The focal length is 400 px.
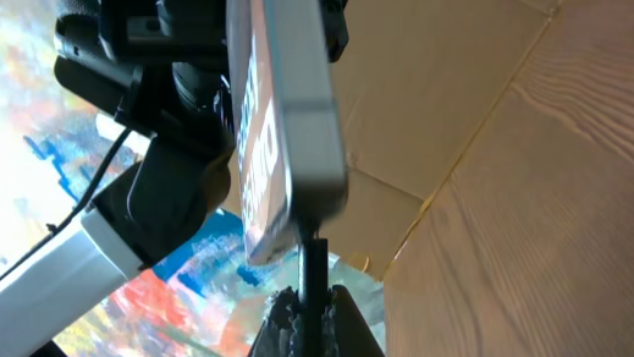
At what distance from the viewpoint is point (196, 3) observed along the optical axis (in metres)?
0.133

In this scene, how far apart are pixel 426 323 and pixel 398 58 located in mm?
450

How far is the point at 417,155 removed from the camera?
2.580ft

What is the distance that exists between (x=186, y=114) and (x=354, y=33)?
0.546 m

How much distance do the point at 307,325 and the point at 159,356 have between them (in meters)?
1.253

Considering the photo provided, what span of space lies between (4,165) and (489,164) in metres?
1.104

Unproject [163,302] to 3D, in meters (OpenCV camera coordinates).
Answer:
(-0.417, 0.335, 1.057)

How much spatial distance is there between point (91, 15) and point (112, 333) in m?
1.159

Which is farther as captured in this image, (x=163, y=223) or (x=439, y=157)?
(x=439, y=157)

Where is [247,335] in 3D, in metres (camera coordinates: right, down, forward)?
(-0.187, 0.420, 1.057)

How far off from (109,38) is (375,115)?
0.651 metres

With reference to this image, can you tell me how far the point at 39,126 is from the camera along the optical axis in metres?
0.906

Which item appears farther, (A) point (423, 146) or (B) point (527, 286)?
(A) point (423, 146)

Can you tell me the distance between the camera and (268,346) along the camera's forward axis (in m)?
0.069

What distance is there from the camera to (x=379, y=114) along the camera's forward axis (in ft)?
2.509

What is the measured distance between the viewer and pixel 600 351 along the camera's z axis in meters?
0.311

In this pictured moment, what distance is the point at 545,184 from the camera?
473 mm

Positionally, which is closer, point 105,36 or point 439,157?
point 105,36

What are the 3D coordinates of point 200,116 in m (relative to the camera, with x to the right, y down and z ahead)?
(-0.066, -0.035, 0.224)

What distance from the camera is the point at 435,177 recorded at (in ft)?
2.620

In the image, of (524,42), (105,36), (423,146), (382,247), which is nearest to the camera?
(105,36)

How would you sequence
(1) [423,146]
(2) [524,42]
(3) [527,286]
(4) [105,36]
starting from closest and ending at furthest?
(4) [105,36] < (3) [527,286] < (2) [524,42] < (1) [423,146]

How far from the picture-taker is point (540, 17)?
0.661m
